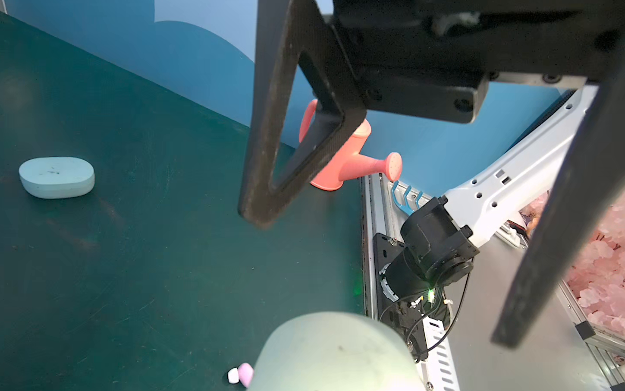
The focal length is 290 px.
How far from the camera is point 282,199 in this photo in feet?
0.38

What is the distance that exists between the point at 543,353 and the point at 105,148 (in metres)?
0.75

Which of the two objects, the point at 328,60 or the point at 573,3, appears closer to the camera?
the point at 573,3

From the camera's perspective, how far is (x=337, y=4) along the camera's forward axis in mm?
111

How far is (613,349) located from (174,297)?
2.867ft

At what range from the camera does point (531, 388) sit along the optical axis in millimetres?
409

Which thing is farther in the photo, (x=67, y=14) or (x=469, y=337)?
(x=67, y=14)

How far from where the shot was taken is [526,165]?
0.31m

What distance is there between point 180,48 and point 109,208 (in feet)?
1.04

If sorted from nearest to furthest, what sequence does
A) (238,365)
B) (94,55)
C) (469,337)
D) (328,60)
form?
(328,60), (238,365), (469,337), (94,55)

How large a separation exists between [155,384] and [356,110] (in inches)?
10.36

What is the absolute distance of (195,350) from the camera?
0.895 feet

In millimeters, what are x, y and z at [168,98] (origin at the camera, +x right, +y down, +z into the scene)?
(-242, -151, 521)

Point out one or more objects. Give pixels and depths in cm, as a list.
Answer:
- pale blue case [56,176]: 31.3 cm

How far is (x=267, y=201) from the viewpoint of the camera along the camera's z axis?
108 mm

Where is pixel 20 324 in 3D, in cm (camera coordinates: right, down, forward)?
(-23.1, 9.6, 23.9)

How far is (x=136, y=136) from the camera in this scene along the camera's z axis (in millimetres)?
430

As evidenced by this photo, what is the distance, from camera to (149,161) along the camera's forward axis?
0.41 meters
